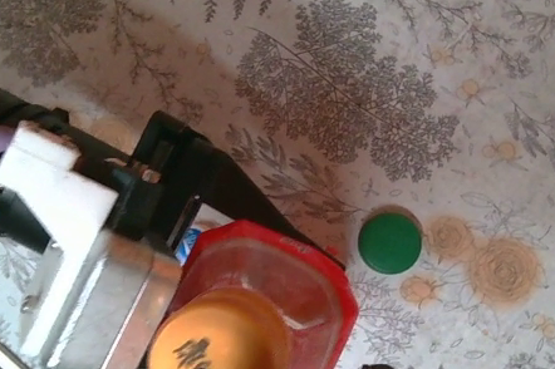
the green cap @ (x=391, y=242) distance from viewpoint ... 12.4 inches
the green cap @ (x=391, y=242) width estimate ... 1.6 inches
